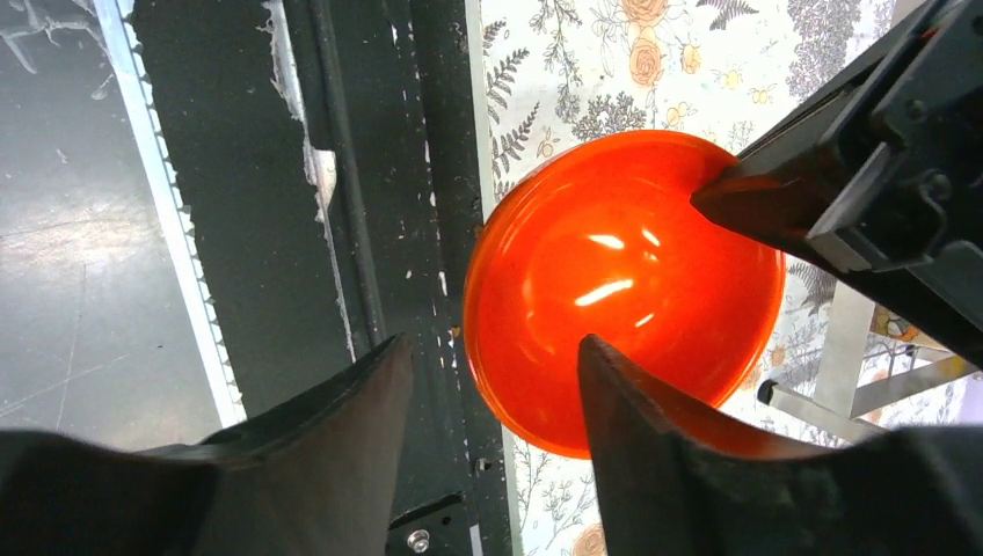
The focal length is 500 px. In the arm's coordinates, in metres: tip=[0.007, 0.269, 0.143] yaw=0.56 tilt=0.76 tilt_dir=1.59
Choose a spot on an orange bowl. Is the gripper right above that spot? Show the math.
Orange bowl: pixel (602, 261)
Where the gripper would land: (483, 337)
Gap right in the picture ~ 0.056 m
Gap up in the picture ~ 0.017 m
Picture right, in the arm's axes = (cos(yaw), sin(yaw)) = (cos(0.56), sin(0.56)) = (0.847, 0.531)
Picture up, in the arm's axes = (-sin(yaw), cos(yaw)) = (-0.531, 0.847)
Move = gap right * picture right + gap up * picture up = 0.056 * (0.847, 0.531) + 0.017 * (-0.531, 0.847) = (0.038, 0.044) m
New position = tip + move = (0.007, 0.269) + (0.038, 0.044) = (0.045, 0.313) m
Length of the move = sqrt(0.038**2 + 0.044**2) = 0.058 m
Lined up (within 0.02 m)? 0.058 >= 0.02, so no
